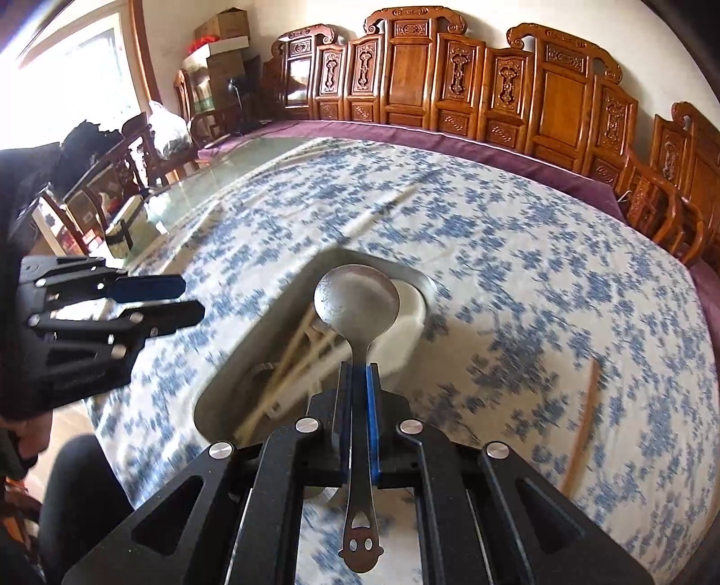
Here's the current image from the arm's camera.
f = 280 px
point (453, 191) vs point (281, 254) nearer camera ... point (281, 254)
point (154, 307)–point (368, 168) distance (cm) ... 48.9
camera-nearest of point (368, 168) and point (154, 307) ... point (154, 307)
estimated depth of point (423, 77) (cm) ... 91.1
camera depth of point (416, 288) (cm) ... 24.9
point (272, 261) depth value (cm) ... 34.4
